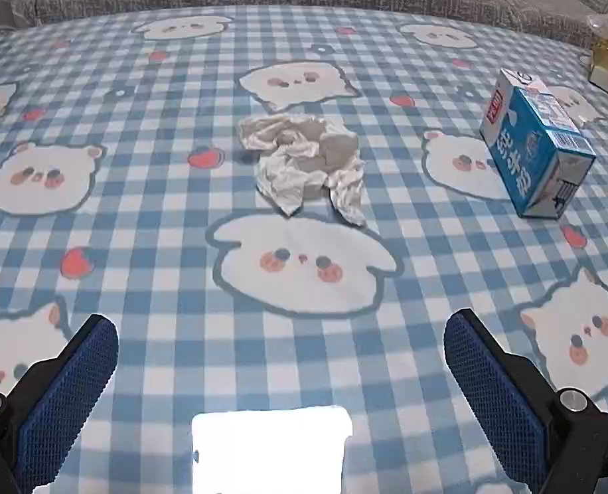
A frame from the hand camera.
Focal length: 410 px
[request] Report the point-to-point distance between pixel (393,36) and pixel (327,65). I need it in inches.
[reply] about 5.4 inches
[request] At what distance from the camera does pixel (206,225) appear? I need it in inches.
[reply] about 9.5 inches
[request] Depth estimate for pixel (83,392), please. I need it in inches.
[reply] about 3.5 inches
